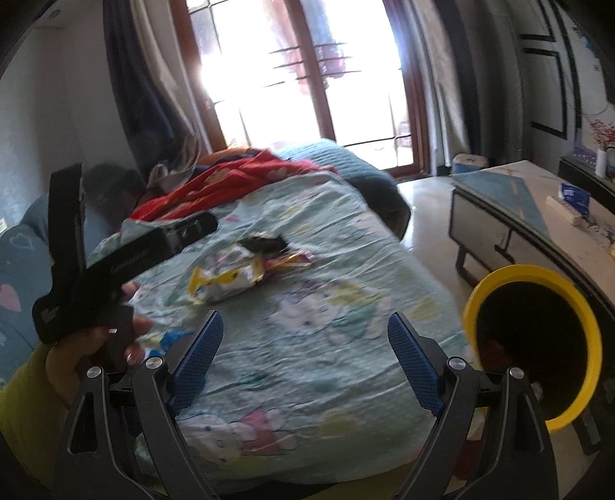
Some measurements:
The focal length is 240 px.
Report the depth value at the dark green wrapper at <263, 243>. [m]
~0.328 metres.
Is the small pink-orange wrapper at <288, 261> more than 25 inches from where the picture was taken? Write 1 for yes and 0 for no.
0
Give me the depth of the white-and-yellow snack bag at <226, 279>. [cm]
~29.0 centimetres.
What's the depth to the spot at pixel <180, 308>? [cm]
~30.2 centimetres.
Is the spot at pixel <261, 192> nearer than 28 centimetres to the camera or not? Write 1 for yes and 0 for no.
0
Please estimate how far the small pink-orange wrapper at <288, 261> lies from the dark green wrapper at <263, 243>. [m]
~0.050 metres.
